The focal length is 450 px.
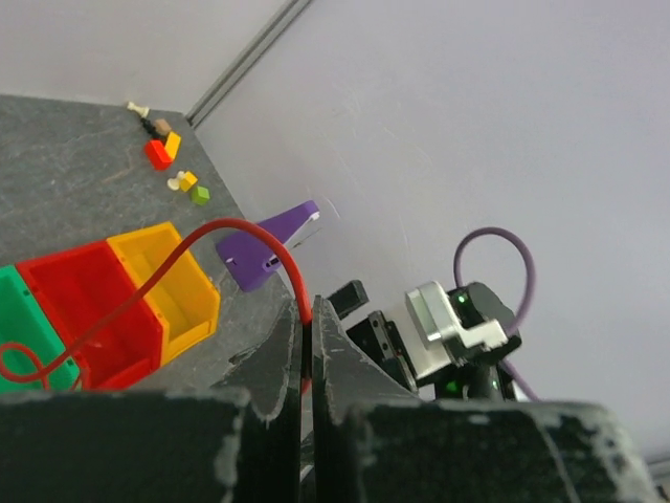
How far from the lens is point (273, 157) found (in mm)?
967

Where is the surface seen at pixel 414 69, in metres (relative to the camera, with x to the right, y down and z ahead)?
(0.140, -0.325, 0.810)

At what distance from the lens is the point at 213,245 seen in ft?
2.767

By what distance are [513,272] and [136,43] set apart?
2.472 ft

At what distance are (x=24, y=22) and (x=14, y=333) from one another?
16.55 inches

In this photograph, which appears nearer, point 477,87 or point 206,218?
point 477,87

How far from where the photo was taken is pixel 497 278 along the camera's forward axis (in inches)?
32.02

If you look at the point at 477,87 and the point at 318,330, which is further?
the point at 477,87

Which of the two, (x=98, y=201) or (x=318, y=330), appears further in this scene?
(x=98, y=201)

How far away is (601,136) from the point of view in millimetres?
709

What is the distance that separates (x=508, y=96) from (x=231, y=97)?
1.869ft

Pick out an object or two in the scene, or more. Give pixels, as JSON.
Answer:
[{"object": "red cable", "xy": [203, 227]}]

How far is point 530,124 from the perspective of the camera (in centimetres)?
74.7

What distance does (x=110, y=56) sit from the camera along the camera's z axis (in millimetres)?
726

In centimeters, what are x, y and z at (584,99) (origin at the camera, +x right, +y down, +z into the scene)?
(38.4, -23.5, 70.9)

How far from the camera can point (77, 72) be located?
2.346 feet

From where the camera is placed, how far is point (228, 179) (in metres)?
1.028

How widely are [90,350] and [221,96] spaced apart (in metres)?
0.633
